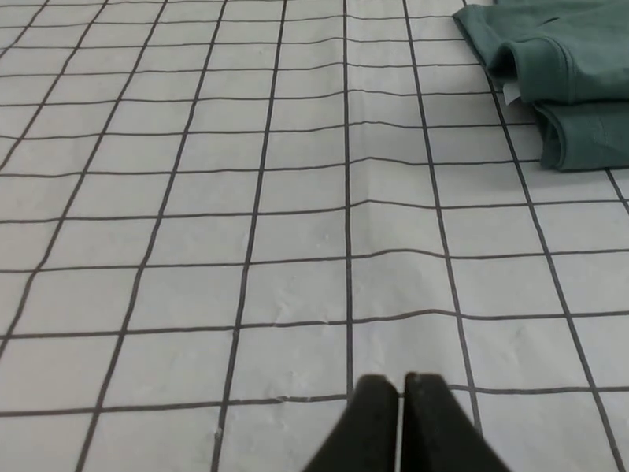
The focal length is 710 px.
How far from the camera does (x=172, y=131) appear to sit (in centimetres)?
43.7

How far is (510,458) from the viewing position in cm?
24.8

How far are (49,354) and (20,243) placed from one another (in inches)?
3.20

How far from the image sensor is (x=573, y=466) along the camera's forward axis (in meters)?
0.243

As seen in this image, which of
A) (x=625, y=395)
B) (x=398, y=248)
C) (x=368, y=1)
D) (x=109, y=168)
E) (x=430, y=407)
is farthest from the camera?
(x=368, y=1)

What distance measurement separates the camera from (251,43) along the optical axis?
1.727 ft

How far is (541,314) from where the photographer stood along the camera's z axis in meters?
0.300

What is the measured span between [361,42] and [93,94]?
18.7cm

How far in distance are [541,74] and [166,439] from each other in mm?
251

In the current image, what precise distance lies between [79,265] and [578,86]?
262 millimetres

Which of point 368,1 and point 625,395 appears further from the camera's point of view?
point 368,1

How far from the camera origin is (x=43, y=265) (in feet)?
1.146

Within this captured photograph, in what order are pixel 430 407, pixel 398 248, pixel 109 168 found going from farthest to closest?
pixel 109 168, pixel 398 248, pixel 430 407

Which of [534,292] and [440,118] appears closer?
[534,292]

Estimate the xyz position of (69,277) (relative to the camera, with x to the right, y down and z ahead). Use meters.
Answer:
(-0.112, 0.019, 0.342)

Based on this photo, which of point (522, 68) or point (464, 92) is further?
point (464, 92)

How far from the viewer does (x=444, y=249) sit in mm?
336

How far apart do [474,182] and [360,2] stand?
25.8 centimetres

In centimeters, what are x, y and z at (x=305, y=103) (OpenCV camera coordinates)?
(-0.5, -8.4, 45.6)

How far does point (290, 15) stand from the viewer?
0.564 meters

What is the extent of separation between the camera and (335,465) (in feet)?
0.280

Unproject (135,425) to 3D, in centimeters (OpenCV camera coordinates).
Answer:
(-6.7, 7.1, 27.4)
